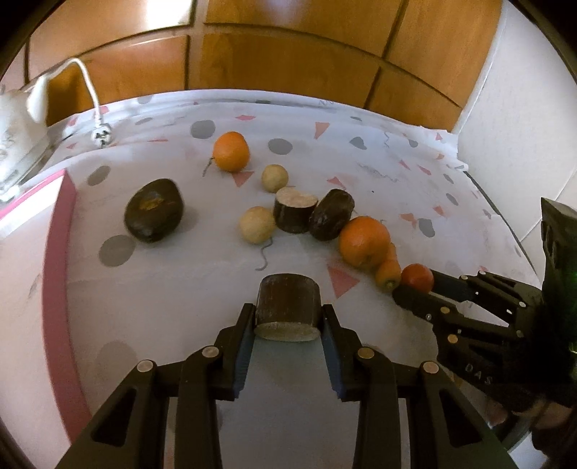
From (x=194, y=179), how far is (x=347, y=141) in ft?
0.78

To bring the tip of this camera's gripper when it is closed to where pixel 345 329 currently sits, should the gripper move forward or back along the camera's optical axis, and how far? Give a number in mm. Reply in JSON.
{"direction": "back", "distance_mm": 36}

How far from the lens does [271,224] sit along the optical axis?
0.510 ft

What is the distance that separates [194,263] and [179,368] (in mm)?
79

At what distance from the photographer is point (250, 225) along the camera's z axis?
15.0 cm

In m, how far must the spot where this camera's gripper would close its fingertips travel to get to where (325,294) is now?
0.03

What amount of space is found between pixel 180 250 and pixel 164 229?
0.02 meters

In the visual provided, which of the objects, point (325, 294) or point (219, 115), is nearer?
point (325, 294)

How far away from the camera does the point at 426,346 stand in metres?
0.13

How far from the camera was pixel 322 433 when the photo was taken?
8.9cm

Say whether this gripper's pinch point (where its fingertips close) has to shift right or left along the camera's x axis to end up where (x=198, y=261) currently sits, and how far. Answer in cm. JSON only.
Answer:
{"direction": "left", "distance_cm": 5.8}

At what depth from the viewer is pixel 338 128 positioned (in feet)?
0.95

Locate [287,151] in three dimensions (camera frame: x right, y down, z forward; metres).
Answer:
(0.002, -0.121, 0.252)

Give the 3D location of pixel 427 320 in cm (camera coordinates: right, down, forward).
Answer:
(9.8, 4.8, 12.6)

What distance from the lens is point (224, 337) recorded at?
3.53 inches

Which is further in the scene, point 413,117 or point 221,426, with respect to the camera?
point 413,117

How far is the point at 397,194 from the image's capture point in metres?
0.25

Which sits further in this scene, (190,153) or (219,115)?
(219,115)

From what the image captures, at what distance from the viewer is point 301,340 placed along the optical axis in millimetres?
114

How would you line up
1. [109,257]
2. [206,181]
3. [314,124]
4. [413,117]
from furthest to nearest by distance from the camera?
1. [413,117]
2. [314,124]
3. [206,181]
4. [109,257]

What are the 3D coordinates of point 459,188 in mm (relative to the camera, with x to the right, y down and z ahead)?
(371, -135, 354)

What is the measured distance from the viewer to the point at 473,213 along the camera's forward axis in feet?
1.00

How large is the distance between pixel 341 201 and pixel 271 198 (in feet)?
0.23

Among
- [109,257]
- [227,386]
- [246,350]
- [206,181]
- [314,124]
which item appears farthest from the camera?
[314,124]

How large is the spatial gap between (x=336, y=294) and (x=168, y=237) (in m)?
0.13

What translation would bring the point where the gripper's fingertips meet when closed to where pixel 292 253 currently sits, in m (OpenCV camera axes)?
(0.005, -0.033, 0.032)
